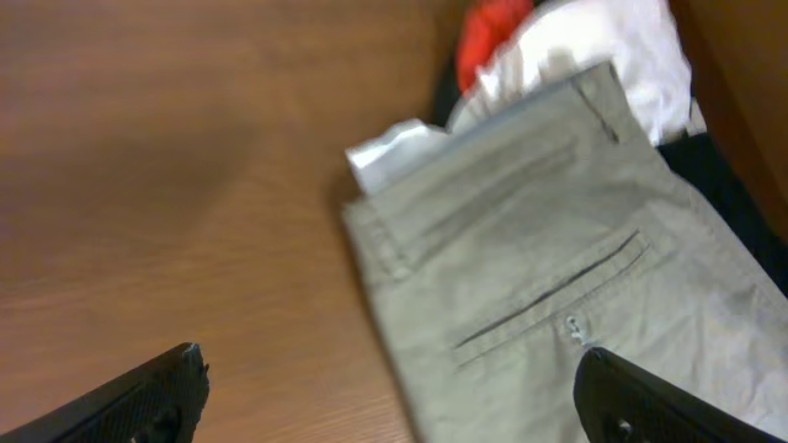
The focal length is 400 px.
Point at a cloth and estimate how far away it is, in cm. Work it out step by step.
Position in the image: (543, 250)
Edges: (394, 362), (733, 236)
Apparent size = √((733 − 394)² + (362 − 236)²) = 362 px
Actual size ≈ 24.2 cm
Depth = focal length × actual size / apparent size = 400 × 24.2 / 362 = 26.7 cm
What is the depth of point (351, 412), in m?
0.250
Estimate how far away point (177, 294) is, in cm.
24.8
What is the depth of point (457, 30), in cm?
35.5
